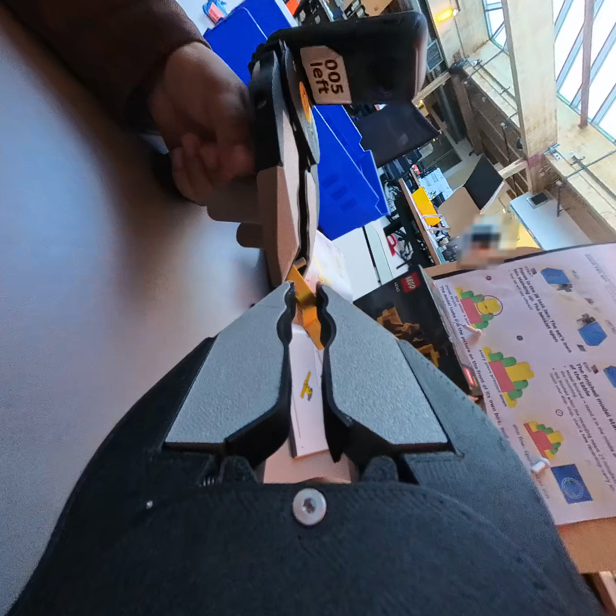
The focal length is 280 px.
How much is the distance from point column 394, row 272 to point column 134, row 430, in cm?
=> 74.5
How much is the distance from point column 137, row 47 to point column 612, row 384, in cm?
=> 52.2
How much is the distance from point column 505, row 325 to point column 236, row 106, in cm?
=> 36.9
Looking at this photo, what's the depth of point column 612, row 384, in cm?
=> 30.4
